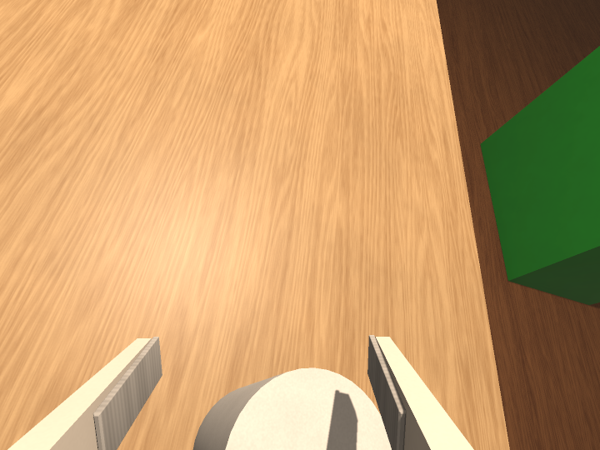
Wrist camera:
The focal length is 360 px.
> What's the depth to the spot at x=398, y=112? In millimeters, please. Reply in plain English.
It's roughly 330 millimeters from the lens.
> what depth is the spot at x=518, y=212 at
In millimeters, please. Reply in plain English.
About 1295 millimeters.
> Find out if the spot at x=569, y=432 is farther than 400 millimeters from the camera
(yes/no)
Yes
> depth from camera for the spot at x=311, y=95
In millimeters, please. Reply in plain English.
296 millimeters.
